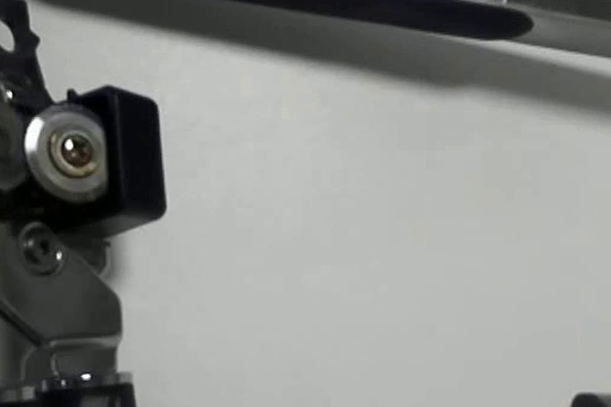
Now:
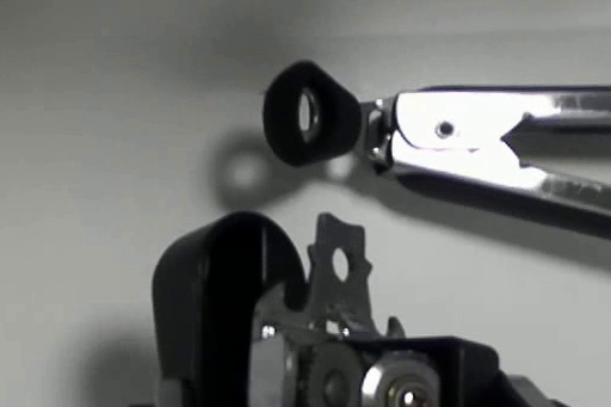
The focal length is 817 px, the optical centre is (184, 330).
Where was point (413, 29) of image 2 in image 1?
out of view
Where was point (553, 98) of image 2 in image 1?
out of view
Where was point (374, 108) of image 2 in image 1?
out of view
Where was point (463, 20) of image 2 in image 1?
out of view
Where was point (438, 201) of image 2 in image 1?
out of view
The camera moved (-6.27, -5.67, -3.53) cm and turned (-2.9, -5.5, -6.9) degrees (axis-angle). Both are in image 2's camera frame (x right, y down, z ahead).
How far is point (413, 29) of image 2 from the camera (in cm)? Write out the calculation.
Same point in image 1: out of view, so can't triangulate
Depth: about 22.8 cm
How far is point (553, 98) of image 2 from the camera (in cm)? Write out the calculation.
Same point in image 1: out of view, so can't triangulate
Depth: about 21.2 cm
